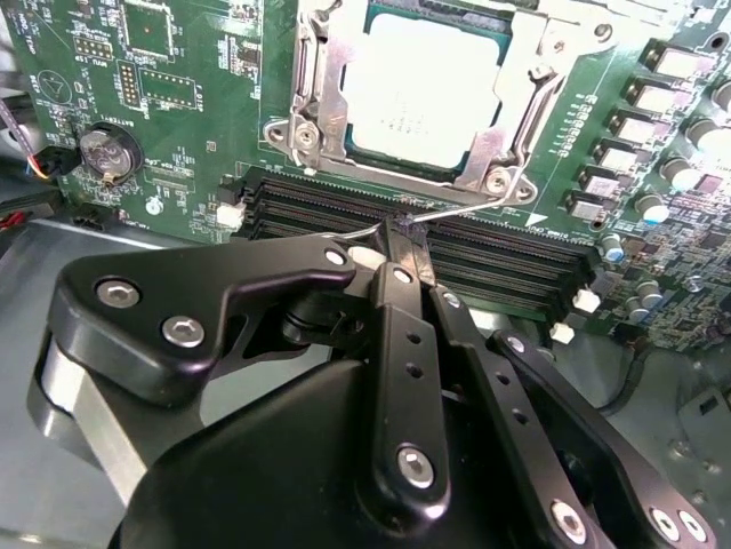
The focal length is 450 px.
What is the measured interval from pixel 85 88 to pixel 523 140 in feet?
0.520

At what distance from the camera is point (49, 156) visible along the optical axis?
177 mm

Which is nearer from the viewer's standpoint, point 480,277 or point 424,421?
point 424,421

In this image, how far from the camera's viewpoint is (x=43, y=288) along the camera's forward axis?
0.178m

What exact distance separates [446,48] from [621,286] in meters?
0.126

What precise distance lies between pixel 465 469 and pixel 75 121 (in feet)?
0.615

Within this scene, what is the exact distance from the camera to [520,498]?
0.068m

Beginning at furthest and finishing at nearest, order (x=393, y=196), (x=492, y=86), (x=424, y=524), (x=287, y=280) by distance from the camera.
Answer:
1. (x=393, y=196)
2. (x=492, y=86)
3. (x=287, y=280)
4. (x=424, y=524)

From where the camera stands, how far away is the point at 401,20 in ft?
0.423

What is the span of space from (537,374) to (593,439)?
2.0 cm

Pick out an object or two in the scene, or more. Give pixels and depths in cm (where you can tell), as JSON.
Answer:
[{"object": "coin battery", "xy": [101, 152], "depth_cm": 17.6}, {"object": "cpu cover", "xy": [323, 85], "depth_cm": 14.5}, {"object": "thin wire locking lever", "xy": [455, 212]}]

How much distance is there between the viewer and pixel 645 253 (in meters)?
0.178

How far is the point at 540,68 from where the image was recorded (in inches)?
5.26

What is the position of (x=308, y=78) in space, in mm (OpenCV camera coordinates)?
(-18, -63, 145)

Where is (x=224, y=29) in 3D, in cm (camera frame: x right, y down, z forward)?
(-4.5, -7.8, 14.4)

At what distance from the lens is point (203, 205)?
193 mm

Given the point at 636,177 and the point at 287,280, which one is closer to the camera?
the point at 287,280

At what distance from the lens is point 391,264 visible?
12.3 cm
